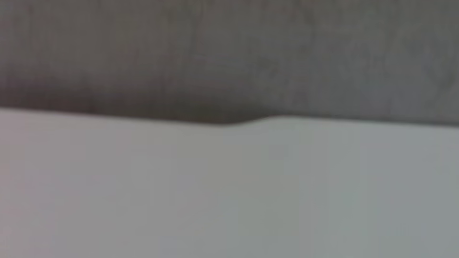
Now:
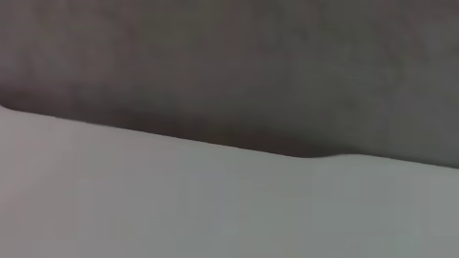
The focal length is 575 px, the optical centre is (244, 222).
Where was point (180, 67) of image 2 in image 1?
[82, 37]
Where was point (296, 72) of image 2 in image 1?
[204, 34]
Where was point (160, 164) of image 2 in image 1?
[69, 143]
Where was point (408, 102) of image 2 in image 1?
[321, 56]
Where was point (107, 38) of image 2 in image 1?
out of view
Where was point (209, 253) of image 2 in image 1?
[124, 234]
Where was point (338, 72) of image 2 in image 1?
[247, 31]
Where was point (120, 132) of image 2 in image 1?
[25, 113]
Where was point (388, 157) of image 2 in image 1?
[308, 115]
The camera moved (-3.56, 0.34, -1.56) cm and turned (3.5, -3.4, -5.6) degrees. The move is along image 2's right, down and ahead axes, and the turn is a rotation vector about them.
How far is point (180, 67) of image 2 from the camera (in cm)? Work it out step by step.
Same point in image 1: (82, 37)
Lens distortion: small
Without the rotation = (82, 37) rotated by (-3.5, 3.4, 5.6) degrees = (137, 65)
Shift in x = 137 - 180 = -43 px
Pixels from centre = 137 - 244 = -107 px
Depth = (focal length * move right - pixels from centre * move ahead) / shift = (575 * (-3.56) - (-107) * (-1.56)) / (-43) = (-2047 - 166.92) / (-43) = -2213.92 / (-43) = 51.5 cm
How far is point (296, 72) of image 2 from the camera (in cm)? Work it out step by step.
Same point in image 1: (204, 34)
Lens distortion: small
Without the rotation = (204, 34) rotated by (-3.5, 3.4, 5.6) degrees = (255, 71)
Shift in x = 255 - 296 = -41 px
Pixels from centre = 255 - 244 = 11 px
Depth = (focal length * move right - pixels from centre * move ahead) / shift = (575 * (-3.56) - 11 * (-1.56)) / (-41) = (-2047 - (-17.16)) / (-41) = -2029.84 / (-41) = 49.5 cm
